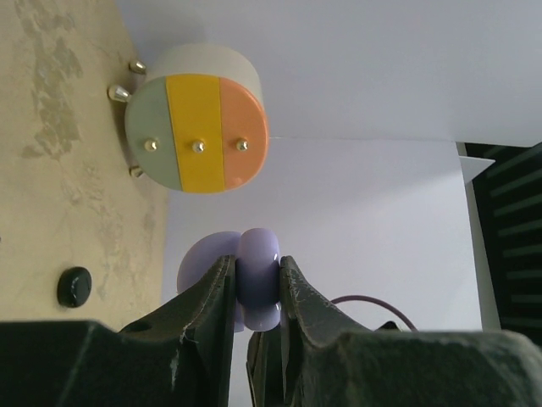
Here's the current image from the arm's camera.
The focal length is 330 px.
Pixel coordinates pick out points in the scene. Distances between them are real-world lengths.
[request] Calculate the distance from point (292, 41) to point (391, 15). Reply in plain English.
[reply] roughly 19.3 centimetres
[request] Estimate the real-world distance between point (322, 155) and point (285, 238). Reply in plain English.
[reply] approx 29.5 centimetres
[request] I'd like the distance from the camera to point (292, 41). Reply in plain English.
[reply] It's roughly 66.7 centimetres from the lens.
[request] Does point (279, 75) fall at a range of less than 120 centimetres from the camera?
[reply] yes
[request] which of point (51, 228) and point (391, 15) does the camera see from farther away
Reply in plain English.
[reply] Point (391, 15), by depth.
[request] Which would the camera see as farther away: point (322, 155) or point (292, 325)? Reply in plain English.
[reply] My answer is point (322, 155).
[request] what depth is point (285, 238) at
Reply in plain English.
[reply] Point (285, 238) sits about 95.5 centimetres away.
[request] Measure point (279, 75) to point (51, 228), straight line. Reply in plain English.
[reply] Looks like 58.0 centimetres.
